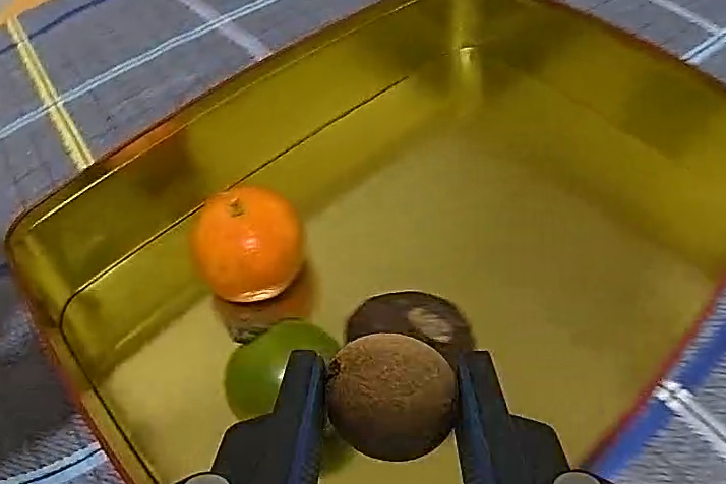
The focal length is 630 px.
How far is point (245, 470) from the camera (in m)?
0.08
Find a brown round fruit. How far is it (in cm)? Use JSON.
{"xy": [388, 392], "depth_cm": 10.3}
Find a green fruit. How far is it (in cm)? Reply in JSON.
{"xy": [252, 374], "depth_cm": 16.7}
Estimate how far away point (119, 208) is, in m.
0.22
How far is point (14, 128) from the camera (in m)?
0.30
